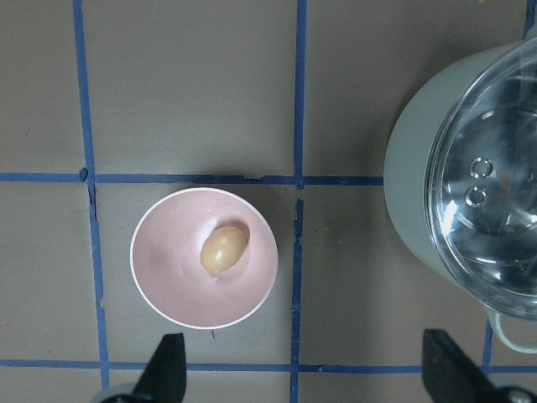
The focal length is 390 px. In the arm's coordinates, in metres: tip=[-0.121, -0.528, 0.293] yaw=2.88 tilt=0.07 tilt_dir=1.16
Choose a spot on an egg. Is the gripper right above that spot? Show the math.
Egg: pixel (222, 249)
Going straight down, the gripper lands at: (284, 208)
Gap right in the image ~ -0.068 m
Gap up in the image ~ -0.037 m
Image right, in the arm's axes = (cos(yaw), sin(yaw)) = (cos(2.88), sin(2.88)) = (-0.966, 0.259)
Image up, in the arm's axes = (-sin(yaw), cos(yaw)) = (-0.259, -0.966)
Move = gap right * image right + gap up * image up = -0.068 * (-0.966, 0.259) + (-0.037) * (-0.259, -0.966) = (0.075, 0.018) m
Goal = tip + move = (-0.121, -0.528) + (0.075, 0.018) = (-0.046, -0.510) m
Length of the move = sqrt(0.075**2 + 0.018**2) = 0.077 m
Lined up (within 0.02 m)? 0.077 >= 0.02, so no
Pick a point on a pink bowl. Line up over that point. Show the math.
Pink bowl: pixel (198, 300)
Going straight down, the gripper lands at: (284, 208)
Gap right in the image ~ -0.096 m
Gap up in the image ~ -0.092 m
Image right, in the arm's axes = (cos(yaw), sin(yaw)) = (cos(2.88), sin(2.88)) = (-0.966, 0.259)
Image up, in the arm's axes = (-sin(yaw), cos(yaw)) = (-0.259, -0.966)
Move = gap right * image right + gap up * image up = -0.096 * (-0.966, 0.259) + (-0.092) * (-0.259, -0.966) = (0.117, 0.064) m
Goal = tip + move = (-0.121, -0.528) + (0.117, 0.064) = (-0.004, -0.464) m
Length of the move = sqrt(0.117**2 + 0.064**2) = 0.133 m
Lined up to begin with (within 0.02 m)? 0.133 >= 0.02, so no
